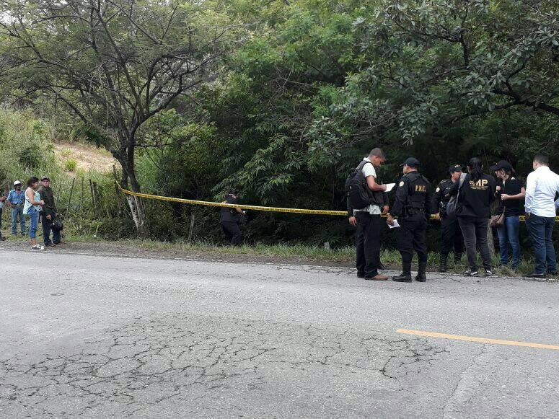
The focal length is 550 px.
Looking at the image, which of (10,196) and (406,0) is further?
(10,196)

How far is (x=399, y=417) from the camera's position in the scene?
148 inches

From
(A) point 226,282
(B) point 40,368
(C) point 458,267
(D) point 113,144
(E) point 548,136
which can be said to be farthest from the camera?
(D) point 113,144

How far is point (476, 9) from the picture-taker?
989cm

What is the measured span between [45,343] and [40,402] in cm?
144

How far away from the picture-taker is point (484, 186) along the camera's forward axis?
9.27m

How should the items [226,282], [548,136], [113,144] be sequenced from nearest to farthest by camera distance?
[226,282] < [548,136] < [113,144]

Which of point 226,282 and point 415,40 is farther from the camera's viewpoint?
point 415,40

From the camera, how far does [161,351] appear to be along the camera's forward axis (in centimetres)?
517

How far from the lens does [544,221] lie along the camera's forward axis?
898 cm

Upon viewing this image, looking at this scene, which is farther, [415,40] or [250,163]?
[250,163]

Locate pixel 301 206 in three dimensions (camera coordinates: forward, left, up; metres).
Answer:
(16.19, -0.65, 0.09)

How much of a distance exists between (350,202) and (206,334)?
4172mm

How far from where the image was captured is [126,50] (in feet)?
46.6

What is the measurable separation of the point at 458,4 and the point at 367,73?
2.06 m

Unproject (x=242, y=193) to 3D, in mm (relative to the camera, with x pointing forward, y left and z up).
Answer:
(14945, 993, 429)

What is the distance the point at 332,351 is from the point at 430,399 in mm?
1193

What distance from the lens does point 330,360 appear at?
479 cm

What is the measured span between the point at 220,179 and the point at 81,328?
11.4 meters

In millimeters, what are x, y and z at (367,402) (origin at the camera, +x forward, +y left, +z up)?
(3991, -634, -1388)

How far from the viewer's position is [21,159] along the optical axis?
23.2 metres

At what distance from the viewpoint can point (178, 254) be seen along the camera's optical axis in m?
12.6

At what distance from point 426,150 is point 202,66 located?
6.06 meters
